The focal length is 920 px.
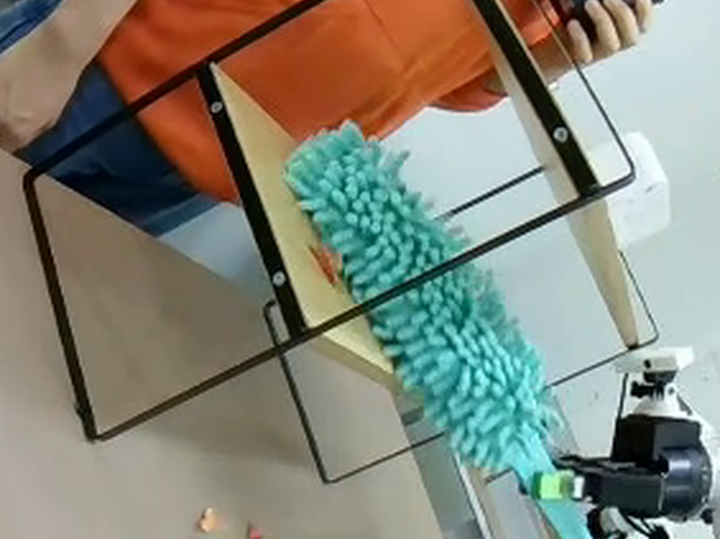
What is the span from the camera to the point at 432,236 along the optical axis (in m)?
0.652

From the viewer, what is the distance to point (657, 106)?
364.9 cm

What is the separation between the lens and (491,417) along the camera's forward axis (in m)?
0.642

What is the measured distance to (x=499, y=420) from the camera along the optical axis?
644mm

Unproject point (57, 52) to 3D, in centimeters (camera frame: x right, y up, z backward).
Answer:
(-23.0, 17.6, -68.3)

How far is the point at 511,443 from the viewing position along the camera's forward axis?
2.141 feet

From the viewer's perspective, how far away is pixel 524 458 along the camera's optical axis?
2.163ft

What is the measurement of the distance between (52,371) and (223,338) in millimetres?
306

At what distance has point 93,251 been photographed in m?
0.699

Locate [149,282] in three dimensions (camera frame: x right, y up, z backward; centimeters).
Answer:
(-17.8, -0.8, -76.8)

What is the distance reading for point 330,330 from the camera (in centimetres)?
55.3

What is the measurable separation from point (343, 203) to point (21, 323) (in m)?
0.230

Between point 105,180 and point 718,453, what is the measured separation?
24.46 inches

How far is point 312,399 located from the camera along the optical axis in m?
1.019

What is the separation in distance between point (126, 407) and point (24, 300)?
0.354 feet

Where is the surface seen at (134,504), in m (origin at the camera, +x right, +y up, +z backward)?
(-0.146, -0.150, -0.567)
